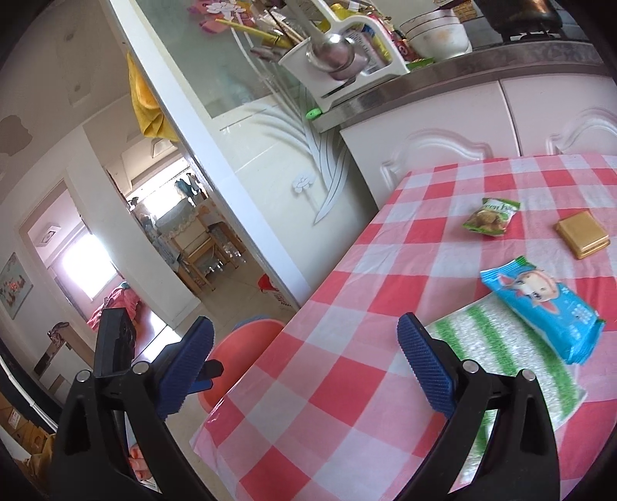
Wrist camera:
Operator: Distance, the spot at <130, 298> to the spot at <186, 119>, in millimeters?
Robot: About 4096mm
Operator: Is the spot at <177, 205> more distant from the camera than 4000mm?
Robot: No
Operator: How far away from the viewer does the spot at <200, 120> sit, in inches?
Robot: About 16.6in
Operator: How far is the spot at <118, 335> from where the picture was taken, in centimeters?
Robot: About 17.4cm
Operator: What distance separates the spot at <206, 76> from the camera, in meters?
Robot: About 0.415m
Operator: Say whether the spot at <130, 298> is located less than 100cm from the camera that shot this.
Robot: No
